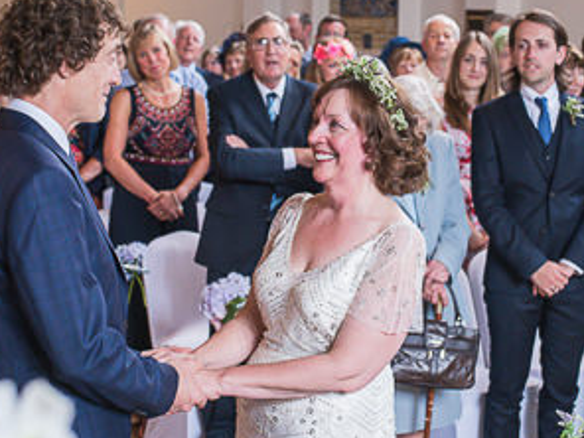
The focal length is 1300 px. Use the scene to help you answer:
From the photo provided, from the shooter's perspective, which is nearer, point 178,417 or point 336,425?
point 336,425

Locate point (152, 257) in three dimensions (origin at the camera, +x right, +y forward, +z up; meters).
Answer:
(-0.58, 5.45, -0.16)

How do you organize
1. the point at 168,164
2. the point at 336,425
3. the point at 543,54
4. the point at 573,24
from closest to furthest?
the point at 336,425 < the point at 543,54 < the point at 168,164 < the point at 573,24

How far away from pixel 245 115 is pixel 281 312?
2478 millimetres

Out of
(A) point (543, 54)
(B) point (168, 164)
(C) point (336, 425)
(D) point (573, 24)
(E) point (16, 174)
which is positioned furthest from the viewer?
(D) point (573, 24)

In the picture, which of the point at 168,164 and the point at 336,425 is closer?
the point at 336,425

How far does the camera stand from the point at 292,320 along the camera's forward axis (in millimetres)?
2831

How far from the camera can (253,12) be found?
45.0 feet

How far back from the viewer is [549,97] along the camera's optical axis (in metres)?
4.80

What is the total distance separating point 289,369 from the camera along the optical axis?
270 cm

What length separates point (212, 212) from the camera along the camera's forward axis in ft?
16.8

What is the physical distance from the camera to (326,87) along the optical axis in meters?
3.05

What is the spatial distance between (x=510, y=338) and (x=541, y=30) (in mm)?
1134

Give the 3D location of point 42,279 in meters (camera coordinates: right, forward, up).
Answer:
(-0.41, 2.16, -0.10)

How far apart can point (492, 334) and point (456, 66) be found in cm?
136

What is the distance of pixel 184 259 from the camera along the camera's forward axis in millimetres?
5483

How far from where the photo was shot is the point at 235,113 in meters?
5.27

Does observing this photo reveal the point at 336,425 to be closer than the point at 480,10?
Yes

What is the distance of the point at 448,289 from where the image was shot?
4.61 metres

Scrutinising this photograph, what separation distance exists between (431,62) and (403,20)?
181 inches

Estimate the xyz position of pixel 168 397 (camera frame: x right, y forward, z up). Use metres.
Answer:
(-0.22, 2.35, -0.32)

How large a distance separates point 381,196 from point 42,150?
962 millimetres

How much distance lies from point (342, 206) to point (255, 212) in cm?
216
